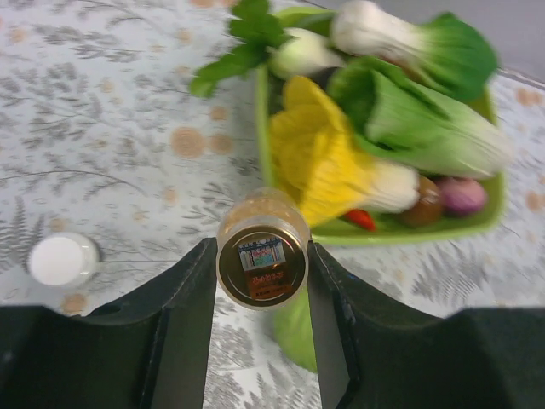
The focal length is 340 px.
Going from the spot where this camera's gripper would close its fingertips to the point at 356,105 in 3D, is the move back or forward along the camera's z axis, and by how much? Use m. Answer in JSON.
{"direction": "forward", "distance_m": 0.148}

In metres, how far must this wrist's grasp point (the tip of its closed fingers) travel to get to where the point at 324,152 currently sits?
0.157

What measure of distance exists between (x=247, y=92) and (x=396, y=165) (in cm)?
20.7

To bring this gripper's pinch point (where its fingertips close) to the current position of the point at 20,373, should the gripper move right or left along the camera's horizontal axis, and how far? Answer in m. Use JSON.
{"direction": "left", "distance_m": 0.022}

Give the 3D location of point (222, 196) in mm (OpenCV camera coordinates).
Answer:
(-52, -13, 401)

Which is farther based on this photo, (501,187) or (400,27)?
(501,187)

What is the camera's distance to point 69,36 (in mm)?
367

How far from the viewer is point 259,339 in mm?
392

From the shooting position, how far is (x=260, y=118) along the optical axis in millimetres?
346

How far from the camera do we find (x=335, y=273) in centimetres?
10.7

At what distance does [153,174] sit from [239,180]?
3.97 inches

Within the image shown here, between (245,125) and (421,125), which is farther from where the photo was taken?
(245,125)

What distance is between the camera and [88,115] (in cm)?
36.3

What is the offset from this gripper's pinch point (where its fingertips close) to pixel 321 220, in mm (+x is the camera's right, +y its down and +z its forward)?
(53, -6, 164)

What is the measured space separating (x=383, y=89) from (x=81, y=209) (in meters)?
0.316

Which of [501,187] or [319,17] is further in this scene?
[501,187]

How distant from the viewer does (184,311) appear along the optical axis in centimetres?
7.1

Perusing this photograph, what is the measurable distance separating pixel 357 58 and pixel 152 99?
0.767ft

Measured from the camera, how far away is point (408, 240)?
38.5 centimetres

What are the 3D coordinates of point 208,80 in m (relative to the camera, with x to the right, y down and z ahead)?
(-0.055, -0.122, 0.320)

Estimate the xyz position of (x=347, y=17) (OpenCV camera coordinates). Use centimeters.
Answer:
(8.5, -19.8, 34.4)

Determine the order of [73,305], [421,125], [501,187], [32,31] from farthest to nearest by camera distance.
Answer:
[501,187]
[32,31]
[73,305]
[421,125]

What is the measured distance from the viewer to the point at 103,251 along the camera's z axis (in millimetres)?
349

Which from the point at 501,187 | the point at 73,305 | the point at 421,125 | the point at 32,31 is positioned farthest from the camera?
the point at 501,187

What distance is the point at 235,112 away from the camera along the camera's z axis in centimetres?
42.2

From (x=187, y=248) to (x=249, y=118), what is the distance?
0.595 feet

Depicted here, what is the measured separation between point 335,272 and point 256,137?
340mm
